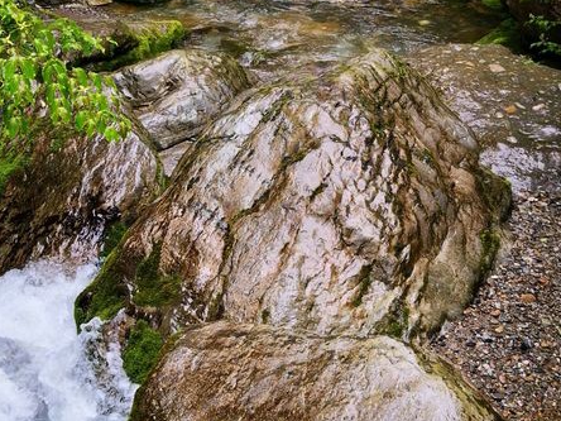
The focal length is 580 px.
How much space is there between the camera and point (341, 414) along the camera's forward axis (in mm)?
3017

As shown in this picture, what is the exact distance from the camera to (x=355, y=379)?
312 centimetres

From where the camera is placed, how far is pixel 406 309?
4.69 metres

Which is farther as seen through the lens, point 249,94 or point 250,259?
point 249,94

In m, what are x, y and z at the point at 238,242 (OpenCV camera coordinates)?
(-0.36, 0.26, 4.81)

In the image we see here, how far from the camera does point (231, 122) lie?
5.60 meters

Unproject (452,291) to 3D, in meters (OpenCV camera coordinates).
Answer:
(1.41, 0.66, 4.99)

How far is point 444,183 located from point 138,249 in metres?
2.87

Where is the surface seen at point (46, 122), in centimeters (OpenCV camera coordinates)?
(-272, -103, 646)

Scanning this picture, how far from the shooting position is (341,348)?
10.9ft

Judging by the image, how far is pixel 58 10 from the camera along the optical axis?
13014mm

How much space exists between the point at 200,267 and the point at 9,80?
2.37 m

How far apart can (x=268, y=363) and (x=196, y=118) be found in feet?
15.9

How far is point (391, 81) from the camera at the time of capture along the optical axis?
600 centimetres

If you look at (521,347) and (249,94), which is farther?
(249,94)

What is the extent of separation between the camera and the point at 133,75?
26.6 ft

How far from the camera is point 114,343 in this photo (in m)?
4.89

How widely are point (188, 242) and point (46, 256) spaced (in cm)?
208

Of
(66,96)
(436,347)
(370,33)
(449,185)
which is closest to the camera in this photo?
(66,96)

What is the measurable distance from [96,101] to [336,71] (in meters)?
3.07

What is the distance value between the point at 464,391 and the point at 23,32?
306cm

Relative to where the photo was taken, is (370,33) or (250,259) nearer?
(250,259)

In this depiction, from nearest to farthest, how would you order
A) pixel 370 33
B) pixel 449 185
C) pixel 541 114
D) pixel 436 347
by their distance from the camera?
pixel 436 347 → pixel 449 185 → pixel 541 114 → pixel 370 33
